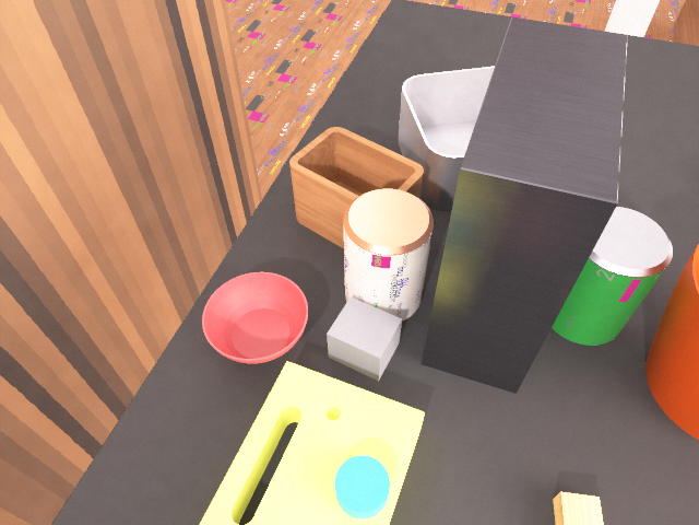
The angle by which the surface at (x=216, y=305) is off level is 67 deg.
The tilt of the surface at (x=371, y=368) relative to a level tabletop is 90 deg.
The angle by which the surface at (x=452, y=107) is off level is 90 deg.
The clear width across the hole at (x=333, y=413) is 1 centimetre.
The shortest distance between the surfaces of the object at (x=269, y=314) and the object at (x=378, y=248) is 4 centimetres.
